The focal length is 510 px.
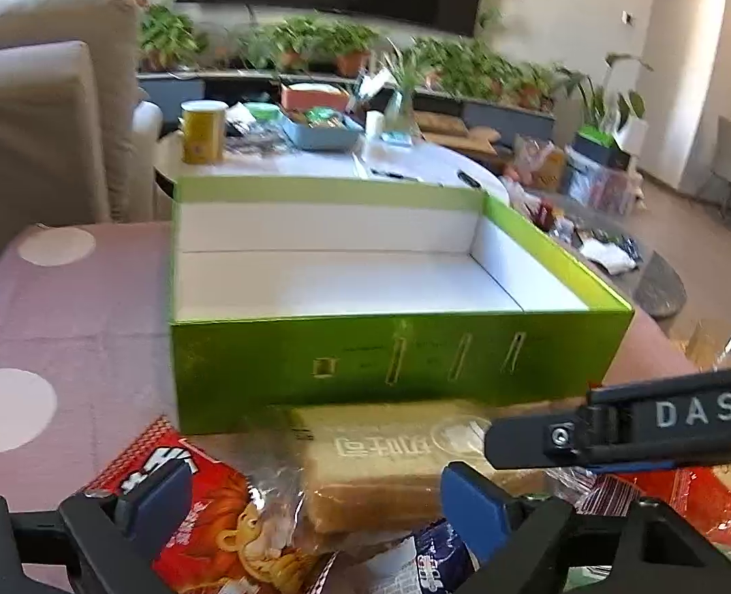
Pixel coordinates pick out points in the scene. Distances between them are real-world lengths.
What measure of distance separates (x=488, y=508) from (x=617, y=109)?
338.1 cm

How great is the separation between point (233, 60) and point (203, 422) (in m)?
2.487

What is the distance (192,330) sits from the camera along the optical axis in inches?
8.29

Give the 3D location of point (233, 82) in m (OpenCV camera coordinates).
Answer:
(-0.599, -1.034, 2.221)

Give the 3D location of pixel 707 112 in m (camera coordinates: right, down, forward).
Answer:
(2.990, -1.672, 3.497)

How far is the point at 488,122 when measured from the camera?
2.710 meters

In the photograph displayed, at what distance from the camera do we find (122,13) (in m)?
0.474

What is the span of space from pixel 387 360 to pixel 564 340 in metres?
0.113

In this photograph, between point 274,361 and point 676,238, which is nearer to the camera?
point 274,361

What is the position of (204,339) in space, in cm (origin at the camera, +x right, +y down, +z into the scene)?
(-7.0, 1.8, 21.4)

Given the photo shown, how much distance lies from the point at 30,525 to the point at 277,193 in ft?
1.163

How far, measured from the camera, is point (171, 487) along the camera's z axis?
0.360ft

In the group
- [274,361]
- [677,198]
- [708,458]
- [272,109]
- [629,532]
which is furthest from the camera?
[677,198]

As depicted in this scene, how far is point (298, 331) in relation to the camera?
228 millimetres

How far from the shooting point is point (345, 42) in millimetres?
2352

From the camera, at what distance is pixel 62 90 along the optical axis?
1.247 ft

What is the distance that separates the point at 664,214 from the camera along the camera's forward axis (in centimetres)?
332.5

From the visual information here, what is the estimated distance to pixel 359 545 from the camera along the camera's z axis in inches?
7.29

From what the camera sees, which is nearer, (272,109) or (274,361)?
(274,361)

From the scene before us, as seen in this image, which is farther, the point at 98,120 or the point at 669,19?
the point at 669,19

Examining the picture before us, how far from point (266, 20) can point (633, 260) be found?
82.14 inches

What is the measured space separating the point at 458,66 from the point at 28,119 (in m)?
2.590

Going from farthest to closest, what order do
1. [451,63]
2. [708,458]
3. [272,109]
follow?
[451,63] → [272,109] → [708,458]
